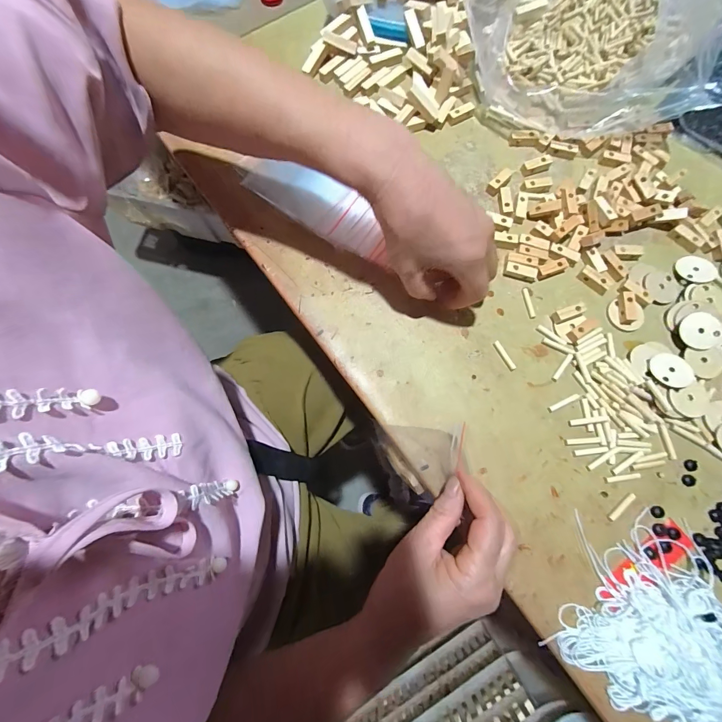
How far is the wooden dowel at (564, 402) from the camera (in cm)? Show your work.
Edges: (549, 410), (580, 395)
Actual span ~ 3.2 cm
Span in pixels = sqrt((580 - 549)**2 + (410 - 395)**2) = 34 px
Focal length ~ 350 px
Distance = focal length * actual span / span in pixels = 350 * 3.2 / 34 = 32.9 cm
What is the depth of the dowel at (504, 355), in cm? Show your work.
Edges: (494, 341), (514, 370)
Actual span ~ 3.3 cm
Span in pixels = sqrt((514 - 494)**2 + (370 - 341)**2) = 35 px
Distance = focal length * actual span / span in pixels = 350 * 3.3 / 35 = 33.0 cm
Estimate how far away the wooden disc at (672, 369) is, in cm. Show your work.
Edges: (649, 371), (693, 371)
Actual span ~ 4.0 cm
Span in pixels = 693 - 649 = 44 px
Distance = focal length * actual span / span in pixels = 350 * 4.0 / 44 = 31.8 cm
